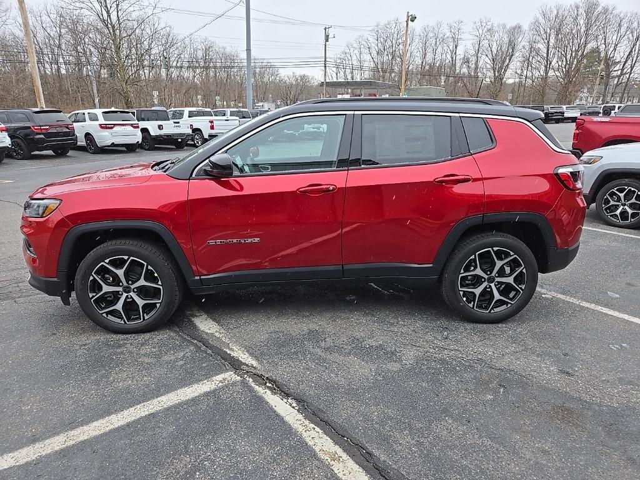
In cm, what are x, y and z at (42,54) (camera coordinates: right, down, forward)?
(-2992, -2002, 4697)

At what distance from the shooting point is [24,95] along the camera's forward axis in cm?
4044

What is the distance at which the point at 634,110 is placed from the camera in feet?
57.0

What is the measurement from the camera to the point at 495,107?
359 centimetres

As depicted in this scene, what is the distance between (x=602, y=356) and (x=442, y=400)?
140 centimetres

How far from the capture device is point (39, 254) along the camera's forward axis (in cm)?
328

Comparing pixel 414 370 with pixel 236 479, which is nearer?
pixel 236 479

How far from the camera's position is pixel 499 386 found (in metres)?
2.79

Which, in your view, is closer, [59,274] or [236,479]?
[236,479]

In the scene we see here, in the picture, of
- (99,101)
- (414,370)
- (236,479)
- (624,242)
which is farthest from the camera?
(99,101)

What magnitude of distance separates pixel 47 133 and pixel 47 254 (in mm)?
15561

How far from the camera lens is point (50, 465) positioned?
7.04ft

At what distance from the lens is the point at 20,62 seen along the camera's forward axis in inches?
1610

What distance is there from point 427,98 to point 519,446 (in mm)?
2729

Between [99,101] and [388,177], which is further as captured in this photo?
[99,101]

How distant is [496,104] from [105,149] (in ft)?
66.9

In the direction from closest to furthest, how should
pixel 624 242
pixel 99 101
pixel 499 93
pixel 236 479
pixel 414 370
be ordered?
1. pixel 236 479
2. pixel 414 370
3. pixel 624 242
4. pixel 99 101
5. pixel 499 93

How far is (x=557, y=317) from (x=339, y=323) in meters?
1.90

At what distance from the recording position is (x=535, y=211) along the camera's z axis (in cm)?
342

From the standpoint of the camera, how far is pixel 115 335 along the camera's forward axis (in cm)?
345

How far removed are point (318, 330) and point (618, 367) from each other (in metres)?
2.14

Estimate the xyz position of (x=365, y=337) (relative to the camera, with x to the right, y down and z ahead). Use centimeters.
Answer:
(35, 76, 341)

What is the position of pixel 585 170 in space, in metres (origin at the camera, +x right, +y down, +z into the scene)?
(4.15, -1.09, 6.81)
